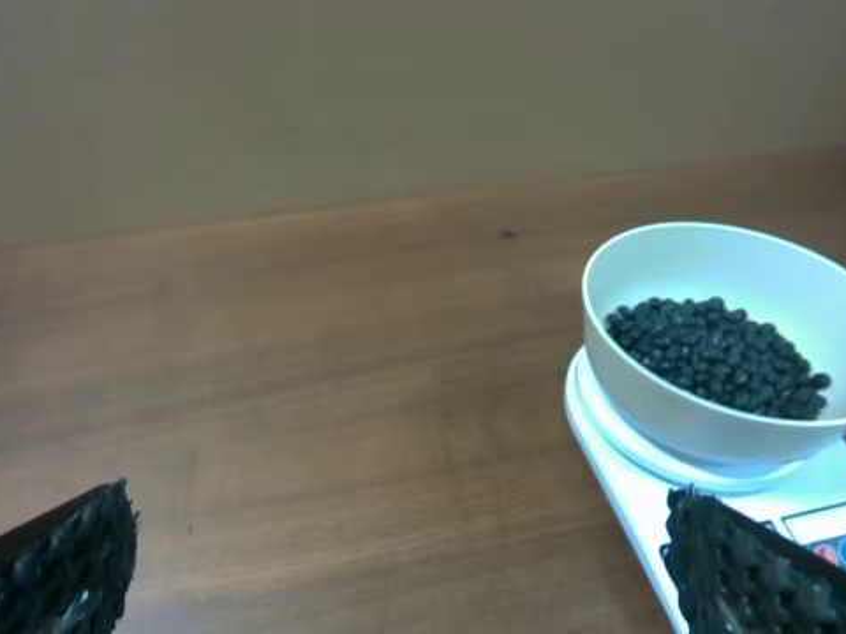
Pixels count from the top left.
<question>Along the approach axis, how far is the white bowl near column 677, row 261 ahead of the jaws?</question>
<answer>About 29.3 centimeters.</answer>
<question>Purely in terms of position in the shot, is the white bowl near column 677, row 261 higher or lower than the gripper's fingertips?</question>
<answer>The white bowl near column 677, row 261 is higher in the shot.</answer>
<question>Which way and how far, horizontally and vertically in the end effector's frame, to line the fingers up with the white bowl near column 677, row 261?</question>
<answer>Move 17.8 centimeters to the right and 6.3 centimeters down.</answer>
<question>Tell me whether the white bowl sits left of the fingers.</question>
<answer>No.</answer>
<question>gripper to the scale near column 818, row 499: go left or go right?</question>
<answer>I'd say right.</answer>
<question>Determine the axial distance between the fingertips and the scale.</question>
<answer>Around 16.8 centimeters to go.</answer>
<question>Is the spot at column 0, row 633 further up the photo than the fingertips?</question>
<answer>No.</answer>
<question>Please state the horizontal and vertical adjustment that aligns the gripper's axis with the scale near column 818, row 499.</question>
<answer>The in-plane displacement from the gripper axis to the scale near column 818, row 499 amounts to 22.5 centimeters to the right and 15.6 centimeters down.</answer>
